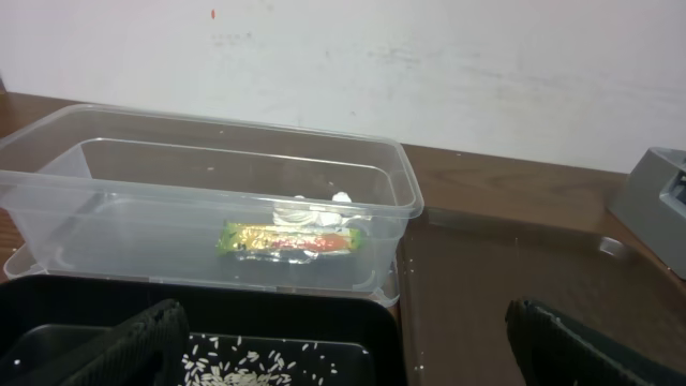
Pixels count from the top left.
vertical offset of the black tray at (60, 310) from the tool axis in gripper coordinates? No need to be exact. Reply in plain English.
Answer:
In gripper coordinates, the vertical correction needed to align with the black tray at (60, 310) is 4 in down.
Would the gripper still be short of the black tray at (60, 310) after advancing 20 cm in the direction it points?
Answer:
no
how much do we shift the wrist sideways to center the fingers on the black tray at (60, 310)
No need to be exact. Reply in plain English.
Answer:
The left/right gap between the gripper fingers and the black tray at (60, 310) measures 8 in left.
